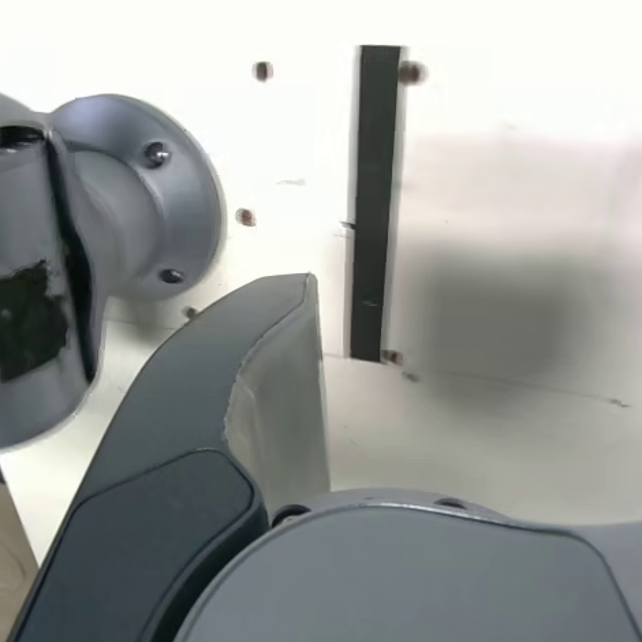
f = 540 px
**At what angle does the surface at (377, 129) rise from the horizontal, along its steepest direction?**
1°.

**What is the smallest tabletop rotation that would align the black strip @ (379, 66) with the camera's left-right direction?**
90°.

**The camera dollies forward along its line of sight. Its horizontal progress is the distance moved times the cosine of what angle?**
57°.

